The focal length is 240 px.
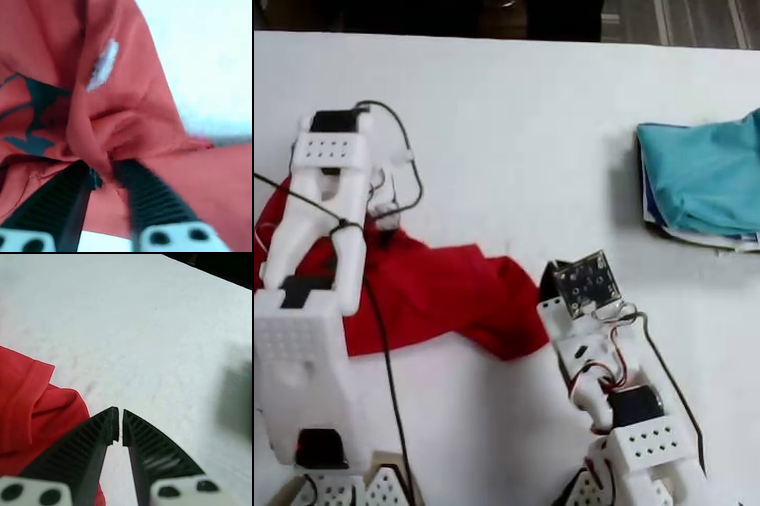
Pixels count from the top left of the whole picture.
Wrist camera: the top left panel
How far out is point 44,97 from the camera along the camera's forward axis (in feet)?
0.424

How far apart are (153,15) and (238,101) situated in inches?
2.75

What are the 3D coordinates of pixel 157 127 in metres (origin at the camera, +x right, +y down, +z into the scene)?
(0.018, 0.001, 0.132)

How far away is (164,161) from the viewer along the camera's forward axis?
5.48 inches

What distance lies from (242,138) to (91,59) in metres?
0.109

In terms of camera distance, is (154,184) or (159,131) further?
(159,131)

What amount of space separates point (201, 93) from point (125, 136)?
0.163 feet

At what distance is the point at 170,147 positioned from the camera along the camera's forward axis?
137 mm

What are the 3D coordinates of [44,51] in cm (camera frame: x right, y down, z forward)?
(-4.0, -3.7, 11.6)

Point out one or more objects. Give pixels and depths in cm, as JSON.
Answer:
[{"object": "red shirt", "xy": [118, 115], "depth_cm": 12.6}]

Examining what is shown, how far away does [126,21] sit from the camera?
0.110 m

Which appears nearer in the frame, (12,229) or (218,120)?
(12,229)

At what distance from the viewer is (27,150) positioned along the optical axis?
0.135 m

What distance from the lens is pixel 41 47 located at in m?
0.115

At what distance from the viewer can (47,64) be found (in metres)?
0.119

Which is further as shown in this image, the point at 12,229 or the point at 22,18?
the point at 22,18

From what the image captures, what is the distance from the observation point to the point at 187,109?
5.65 inches
